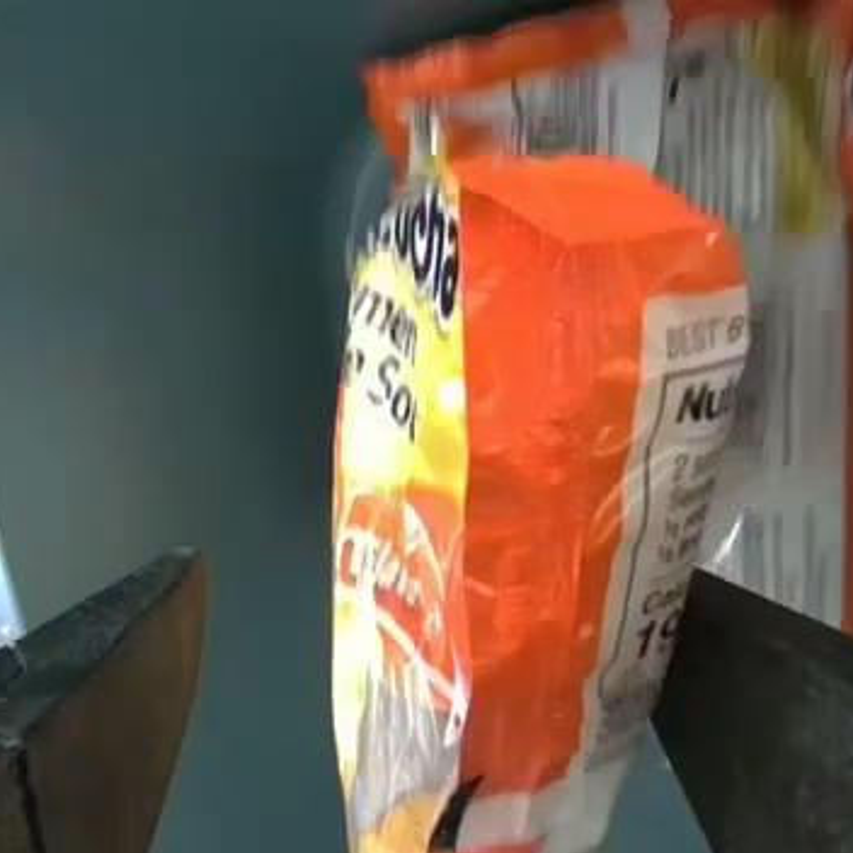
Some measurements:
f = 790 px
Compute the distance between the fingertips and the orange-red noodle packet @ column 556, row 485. approx. 4 cm
